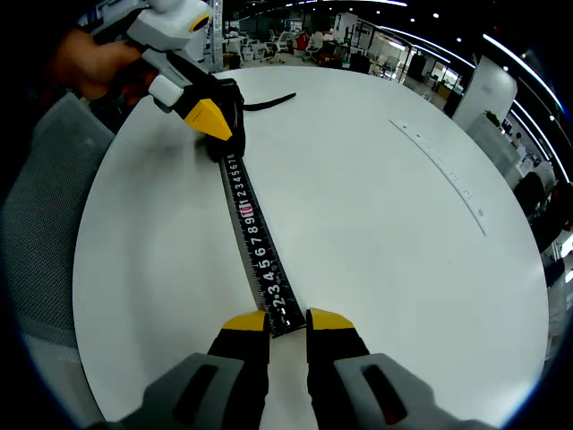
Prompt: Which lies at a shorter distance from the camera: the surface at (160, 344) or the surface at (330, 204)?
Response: surface at (160, 344)

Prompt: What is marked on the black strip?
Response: White numbers and tick marks.

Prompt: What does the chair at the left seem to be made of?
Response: Its surface looks like a grey mesh fabric.

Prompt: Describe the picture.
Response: A wide-angle view shows a round white table with a numbered black tape stretched between two yellow-tipped grippers, with an office-like room in the background.

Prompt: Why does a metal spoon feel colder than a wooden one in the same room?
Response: Metal conducts heat away from your hand faster than wood does.

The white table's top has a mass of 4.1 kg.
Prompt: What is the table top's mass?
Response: 4.1 kg

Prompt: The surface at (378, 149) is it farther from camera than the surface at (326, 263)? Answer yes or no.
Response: Yes

